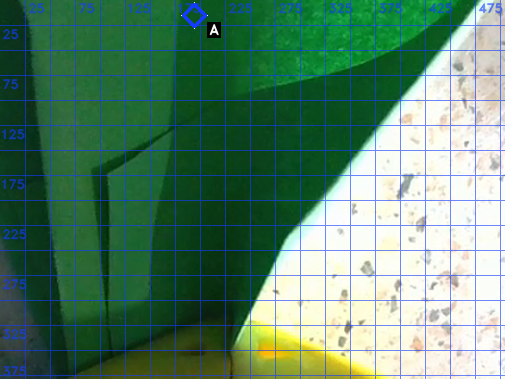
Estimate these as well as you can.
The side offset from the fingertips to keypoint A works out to 0.6 centimetres left.
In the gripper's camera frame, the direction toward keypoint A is up.
